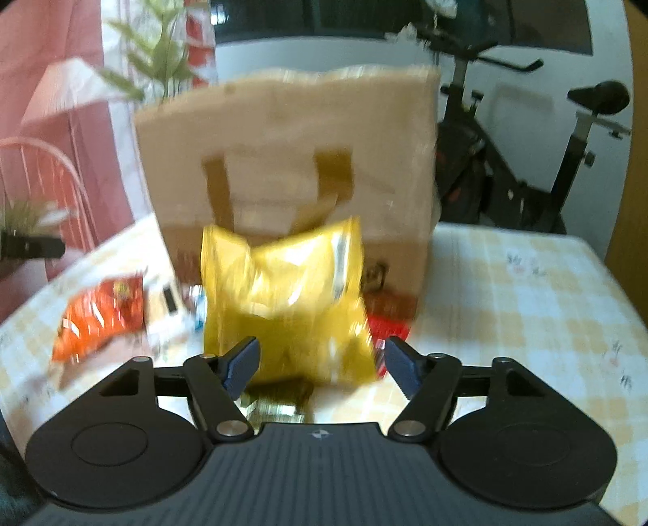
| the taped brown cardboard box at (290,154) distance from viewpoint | 216 mm. |
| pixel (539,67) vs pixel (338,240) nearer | Pixel (338,240). |
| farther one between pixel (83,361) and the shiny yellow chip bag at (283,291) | Pixel (83,361). |
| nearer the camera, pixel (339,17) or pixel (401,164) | Pixel (401,164). |
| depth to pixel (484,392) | 77 mm. |
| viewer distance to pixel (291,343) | 187 mm. |
